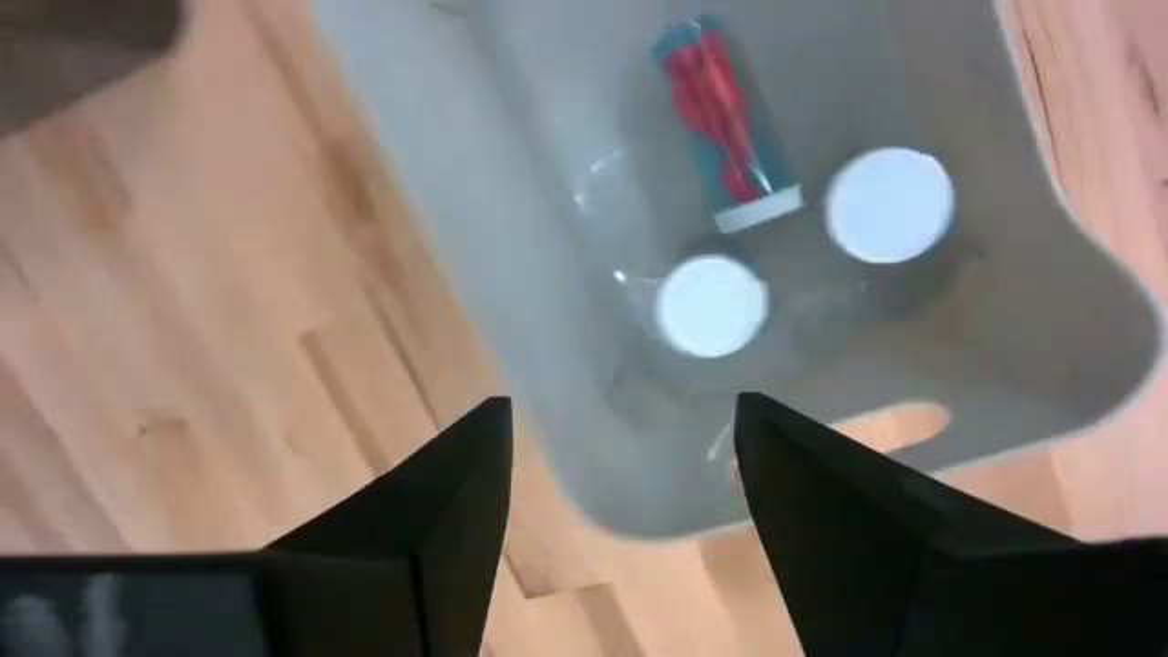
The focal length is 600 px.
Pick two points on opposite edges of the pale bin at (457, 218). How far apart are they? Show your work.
Real size ≈ 14.9 cm
Opposite edges: (446, 270), (1128, 270)
Size in the image = 1128 - 446 = 682 px
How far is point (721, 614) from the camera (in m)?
0.251
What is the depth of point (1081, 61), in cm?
16.9
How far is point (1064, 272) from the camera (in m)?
0.133
